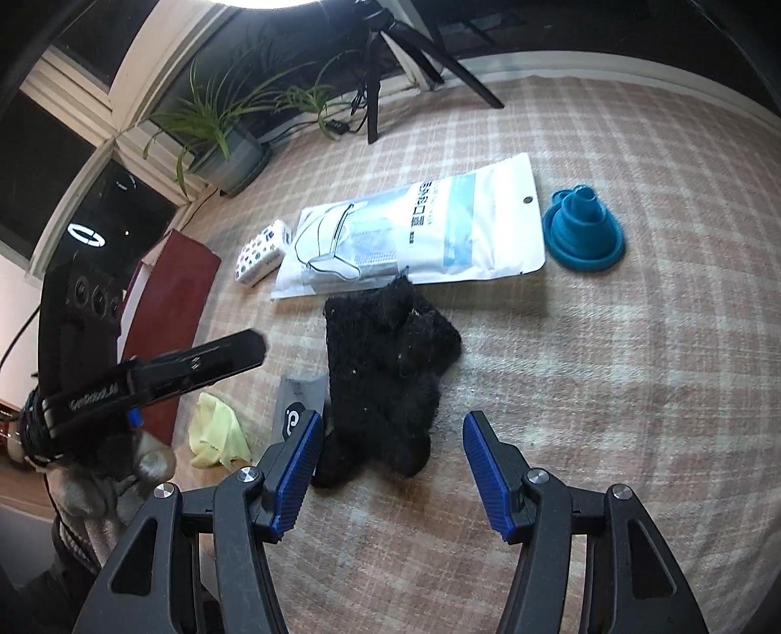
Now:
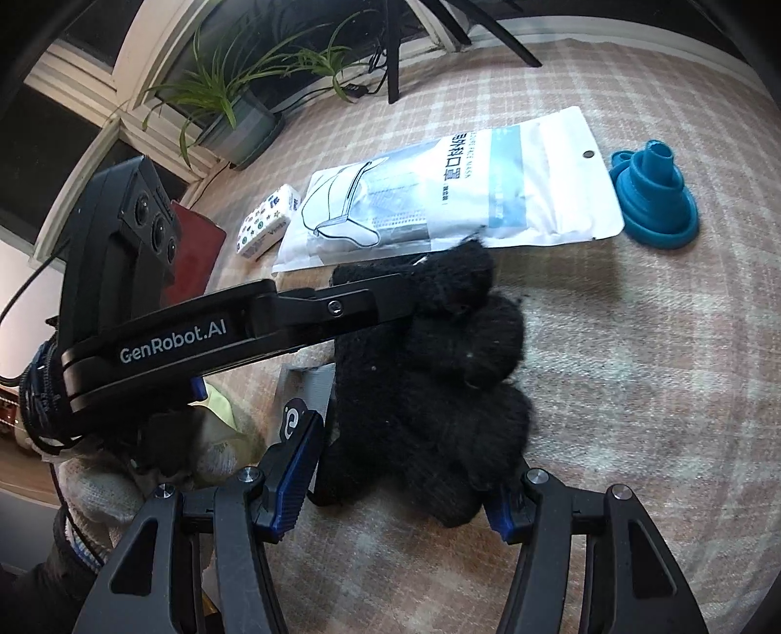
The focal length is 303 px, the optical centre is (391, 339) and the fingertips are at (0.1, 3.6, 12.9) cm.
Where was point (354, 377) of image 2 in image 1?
[343, 379]
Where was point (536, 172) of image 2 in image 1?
[483, 218]
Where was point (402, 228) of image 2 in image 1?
[378, 265]
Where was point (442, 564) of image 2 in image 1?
[419, 527]
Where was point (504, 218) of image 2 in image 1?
[455, 258]
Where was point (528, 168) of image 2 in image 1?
[477, 215]
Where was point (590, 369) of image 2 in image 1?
[524, 369]
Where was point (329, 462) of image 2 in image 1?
[326, 451]
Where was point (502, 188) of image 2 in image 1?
[455, 233]
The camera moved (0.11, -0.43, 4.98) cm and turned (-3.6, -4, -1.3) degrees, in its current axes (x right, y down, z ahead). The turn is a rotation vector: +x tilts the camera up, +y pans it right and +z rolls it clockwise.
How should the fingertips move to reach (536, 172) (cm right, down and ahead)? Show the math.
Same point in image 1: (483, 218)
Lens distortion: too large to triangulate
Depth ≈ 13.3 cm
Right of the camera ≈ 7.9 cm
Down from the camera ≈ -9.1 cm
From the fingertips = (right, down, depth) - fingertips = (7.9, -9.1, 13.3) - (0.1, 3.6, 12.9) = (7.8, -12.7, 0.4) cm
Would closing now pinch that exact spot? no
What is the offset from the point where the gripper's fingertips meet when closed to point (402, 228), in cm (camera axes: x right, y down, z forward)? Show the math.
Same point in image 1: (378, 265)
Lens distortion: too large to triangulate
Depth ≈ 17.5 cm
Right of the camera ≈ 0.7 cm
Down from the camera ≈ -6.7 cm
From the fingertips = (right, down, depth) - fingertips = (0.7, -6.7, 17.5) - (0.1, 3.6, 12.9) = (0.6, -10.3, 4.6) cm
Would closing now pinch that exact spot? no
